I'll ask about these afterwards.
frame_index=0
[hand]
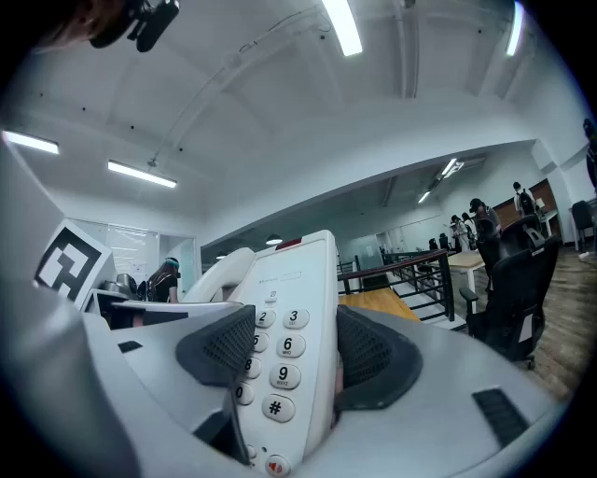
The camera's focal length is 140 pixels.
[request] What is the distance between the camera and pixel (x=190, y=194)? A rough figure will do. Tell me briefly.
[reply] The camera is 3.2 metres from pixel (x=190, y=194).
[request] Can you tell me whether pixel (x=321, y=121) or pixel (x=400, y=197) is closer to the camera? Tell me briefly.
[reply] Closer: pixel (x=321, y=121)
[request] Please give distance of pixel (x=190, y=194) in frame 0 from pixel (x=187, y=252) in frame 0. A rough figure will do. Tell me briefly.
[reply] About 1.6 metres, straight-line.
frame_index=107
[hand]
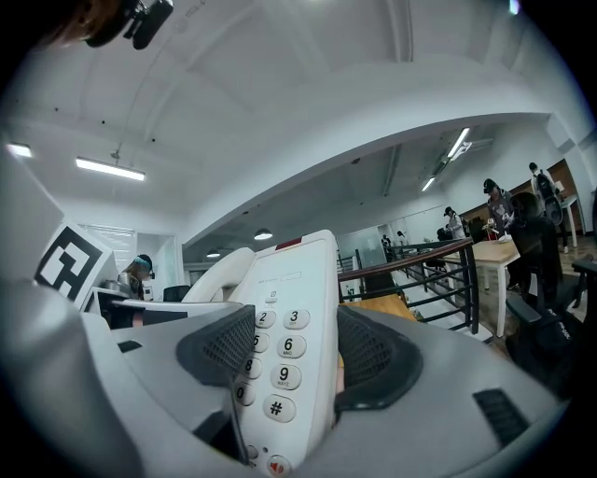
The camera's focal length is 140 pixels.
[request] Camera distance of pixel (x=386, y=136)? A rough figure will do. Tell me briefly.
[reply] 1.1 metres, roughly.
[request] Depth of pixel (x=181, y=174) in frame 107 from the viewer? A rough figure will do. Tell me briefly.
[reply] 2.6 metres or so.
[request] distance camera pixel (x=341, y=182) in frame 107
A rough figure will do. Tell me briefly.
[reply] Somewhere near 4.3 metres.
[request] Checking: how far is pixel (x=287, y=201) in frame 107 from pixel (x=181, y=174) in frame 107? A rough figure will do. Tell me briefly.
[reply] Straight line: 3.3 metres.
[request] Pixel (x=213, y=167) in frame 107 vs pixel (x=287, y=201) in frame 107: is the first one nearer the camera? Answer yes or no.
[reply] Yes
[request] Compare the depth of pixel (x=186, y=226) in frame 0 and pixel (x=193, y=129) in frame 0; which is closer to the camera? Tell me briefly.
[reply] It looks like pixel (x=193, y=129) in frame 0 is nearer.
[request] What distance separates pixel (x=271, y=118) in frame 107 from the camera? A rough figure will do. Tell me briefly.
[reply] About 1.8 metres from the camera.
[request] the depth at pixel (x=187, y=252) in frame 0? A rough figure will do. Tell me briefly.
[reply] Looks like 3.1 metres.
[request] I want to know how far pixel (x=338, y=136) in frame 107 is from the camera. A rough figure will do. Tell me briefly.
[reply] 1.3 metres.
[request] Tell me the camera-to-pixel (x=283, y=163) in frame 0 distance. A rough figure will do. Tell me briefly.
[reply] About 2.4 metres from the camera.
